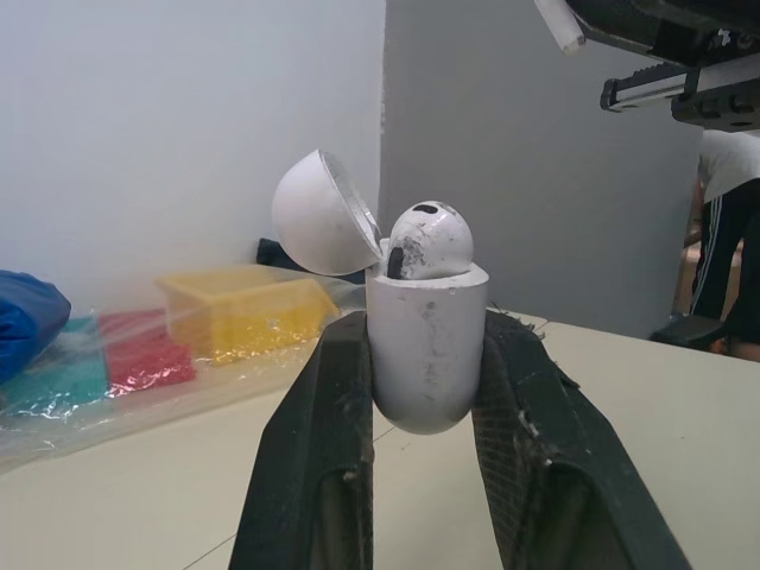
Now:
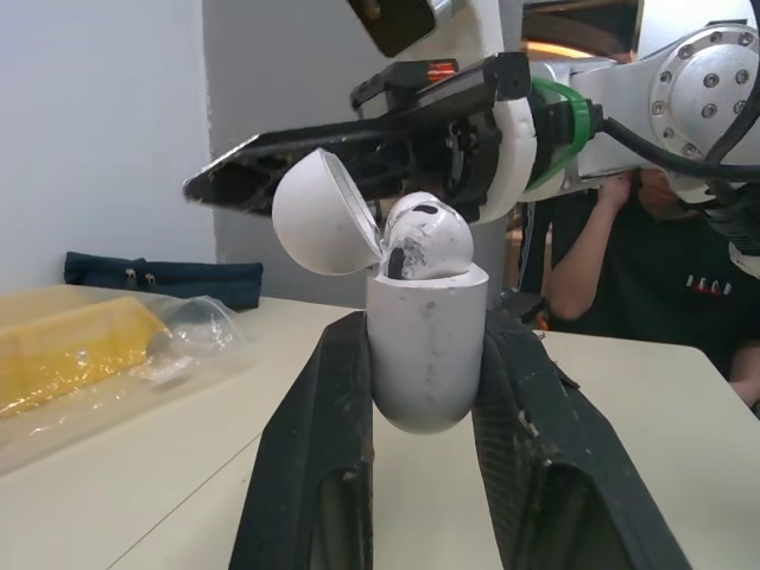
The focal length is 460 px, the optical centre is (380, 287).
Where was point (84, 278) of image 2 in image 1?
[272, 261]
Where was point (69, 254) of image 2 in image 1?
[261, 240]
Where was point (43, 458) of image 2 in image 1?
[249, 399]
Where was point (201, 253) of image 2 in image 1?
hidden
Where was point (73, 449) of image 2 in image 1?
[270, 396]
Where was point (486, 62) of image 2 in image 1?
moved
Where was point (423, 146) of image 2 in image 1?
moved
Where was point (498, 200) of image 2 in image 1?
moved
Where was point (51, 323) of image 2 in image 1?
[254, 293]
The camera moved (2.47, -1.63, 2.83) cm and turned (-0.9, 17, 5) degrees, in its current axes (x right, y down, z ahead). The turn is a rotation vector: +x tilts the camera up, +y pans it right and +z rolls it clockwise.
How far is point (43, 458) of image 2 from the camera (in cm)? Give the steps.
In image 1: (249, 399)
Lens distortion: too large to triangulate
Depth ≈ 32.5 cm
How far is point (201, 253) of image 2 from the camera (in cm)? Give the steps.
In image 1: hidden, so can't triangulate
Depth ≈ 84.9 cm
